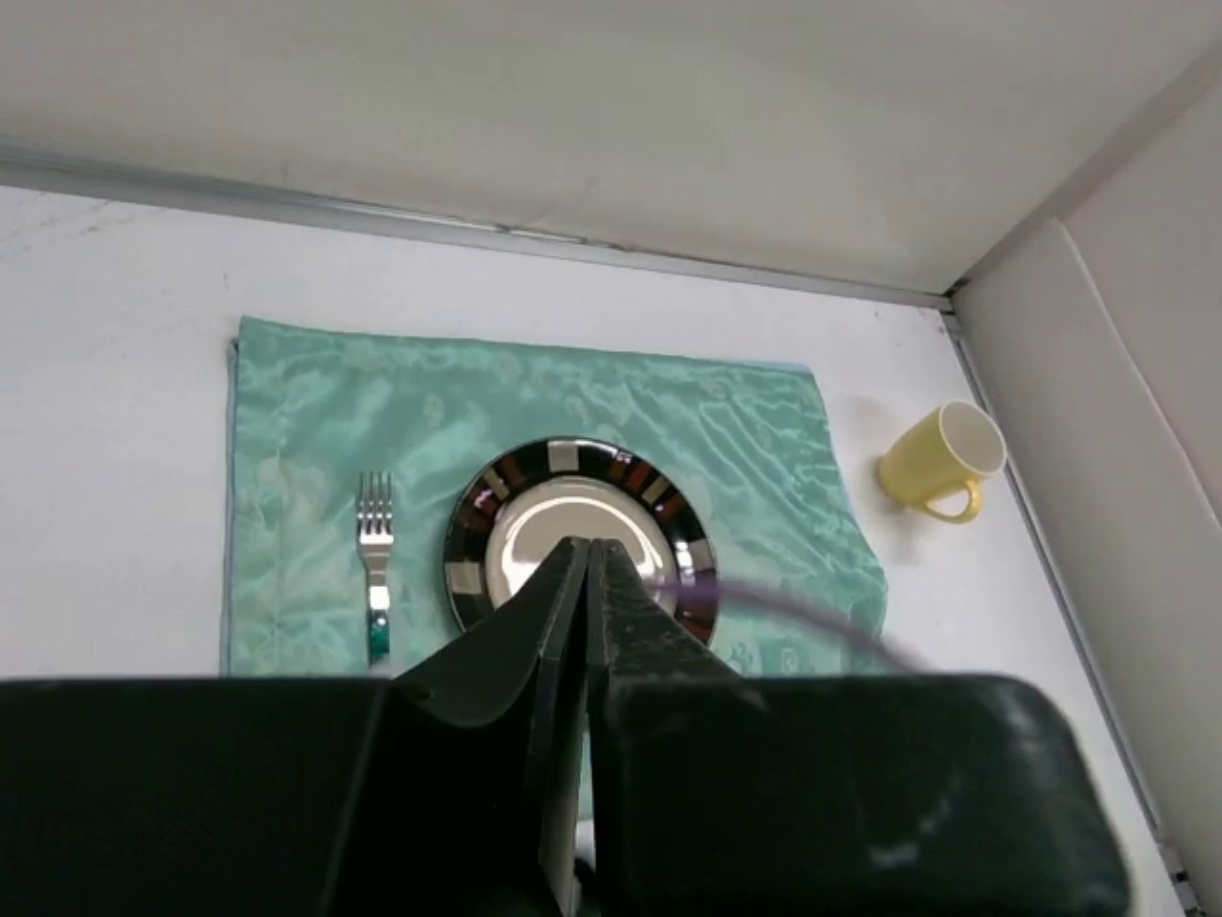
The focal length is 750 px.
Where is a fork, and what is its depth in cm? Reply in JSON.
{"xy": [375, 575], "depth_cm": 52.8}
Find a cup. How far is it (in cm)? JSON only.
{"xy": [940, 461], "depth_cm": 69.7}
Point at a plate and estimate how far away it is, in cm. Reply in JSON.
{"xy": [652, 493], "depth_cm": 63.3}
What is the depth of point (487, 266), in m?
0.693
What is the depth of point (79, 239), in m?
0.552
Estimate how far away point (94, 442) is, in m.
0.496
